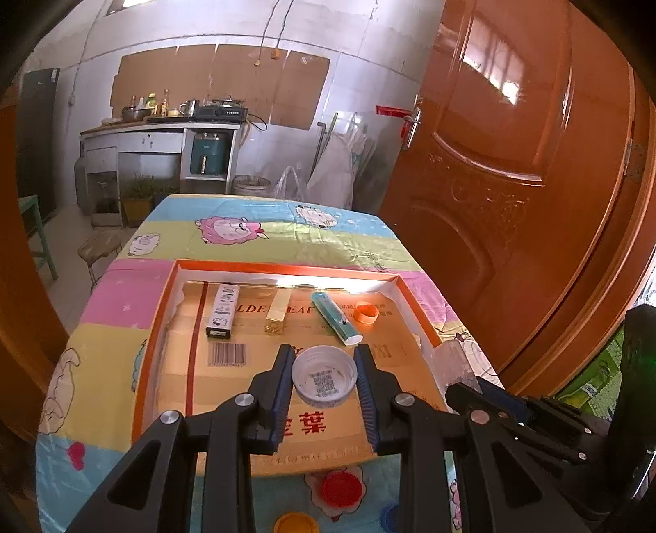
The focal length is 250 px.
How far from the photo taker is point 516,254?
475 millimetres

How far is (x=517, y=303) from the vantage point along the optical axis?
1.554 feet

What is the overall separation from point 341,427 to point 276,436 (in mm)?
147

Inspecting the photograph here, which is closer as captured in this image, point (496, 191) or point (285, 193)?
point (496, 191)

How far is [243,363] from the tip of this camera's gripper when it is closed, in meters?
0.12

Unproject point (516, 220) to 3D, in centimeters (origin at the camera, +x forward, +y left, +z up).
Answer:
(46.8, -46.6, 16.2)

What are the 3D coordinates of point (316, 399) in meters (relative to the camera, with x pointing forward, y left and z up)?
(0.107, 0.004, -0.051)

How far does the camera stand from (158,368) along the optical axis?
0.18m

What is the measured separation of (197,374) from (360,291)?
0.775 feet

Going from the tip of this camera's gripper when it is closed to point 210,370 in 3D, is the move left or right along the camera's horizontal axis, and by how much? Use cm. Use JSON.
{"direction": "left", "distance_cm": 10.1}

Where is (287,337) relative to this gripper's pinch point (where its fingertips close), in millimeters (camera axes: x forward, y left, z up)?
(122, 39, -17)

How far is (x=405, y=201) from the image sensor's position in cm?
90.8

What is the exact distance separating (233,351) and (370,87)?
221.0 cm

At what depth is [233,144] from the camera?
4.209 feet

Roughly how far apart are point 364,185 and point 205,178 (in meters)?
1.05

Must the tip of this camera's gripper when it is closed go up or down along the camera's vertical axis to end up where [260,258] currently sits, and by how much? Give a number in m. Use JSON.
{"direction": "up", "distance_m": 0.076}

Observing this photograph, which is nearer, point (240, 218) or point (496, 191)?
point (240, 218)

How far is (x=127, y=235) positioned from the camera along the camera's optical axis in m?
1.32

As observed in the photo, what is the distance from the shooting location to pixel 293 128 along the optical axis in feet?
5.55

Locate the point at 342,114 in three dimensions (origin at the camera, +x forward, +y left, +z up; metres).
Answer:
(1.698, -0.141, 1.399)

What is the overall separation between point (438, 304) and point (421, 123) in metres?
0.79

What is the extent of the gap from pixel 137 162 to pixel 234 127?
0.87 metres

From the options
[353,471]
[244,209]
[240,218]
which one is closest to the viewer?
[353,471]

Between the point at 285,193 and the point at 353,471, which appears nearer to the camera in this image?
the point at 353,471

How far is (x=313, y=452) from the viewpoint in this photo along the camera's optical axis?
170 mm

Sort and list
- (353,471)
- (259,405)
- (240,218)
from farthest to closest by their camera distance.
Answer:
(240,218) → (353,471) → (259,405)

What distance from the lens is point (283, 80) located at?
4.652ft
